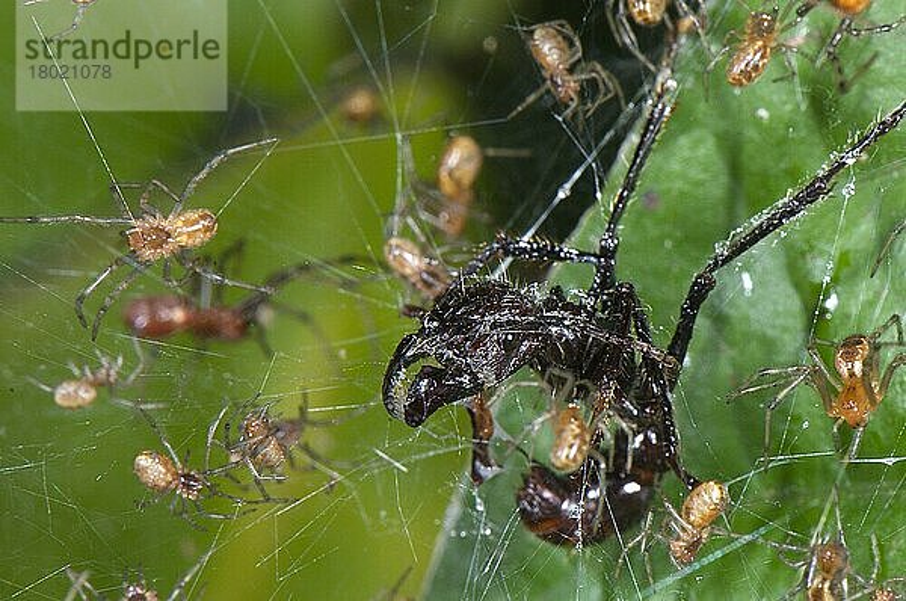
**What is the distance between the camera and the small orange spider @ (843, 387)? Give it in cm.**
Close to 6.8 centimeters.

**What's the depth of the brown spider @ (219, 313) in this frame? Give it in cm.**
Estimated at 8.1 centimeters.

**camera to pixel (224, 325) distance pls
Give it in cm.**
Roughly 8.0 centimeters from the viewpoint.

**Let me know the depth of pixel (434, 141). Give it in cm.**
Approximately 8.6 centimeters.

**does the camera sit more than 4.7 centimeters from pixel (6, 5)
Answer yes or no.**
yes

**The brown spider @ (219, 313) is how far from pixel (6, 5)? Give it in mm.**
Somewhere around 18 millimeters.

